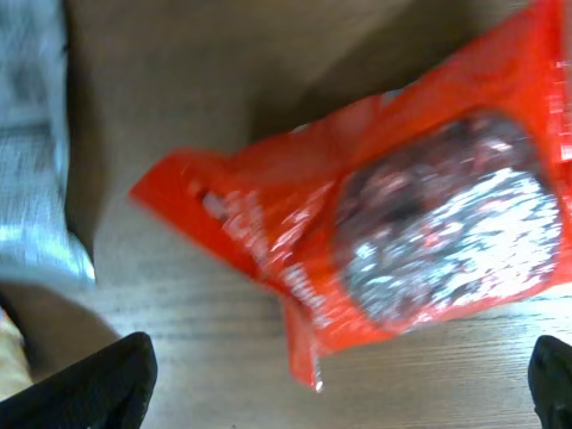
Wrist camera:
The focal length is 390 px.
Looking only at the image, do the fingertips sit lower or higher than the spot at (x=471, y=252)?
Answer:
Lower.
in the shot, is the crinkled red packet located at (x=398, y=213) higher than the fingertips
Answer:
Yes.
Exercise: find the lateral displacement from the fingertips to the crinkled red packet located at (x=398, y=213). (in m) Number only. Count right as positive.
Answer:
0.019
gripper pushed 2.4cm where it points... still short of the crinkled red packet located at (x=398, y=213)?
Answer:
Yes.
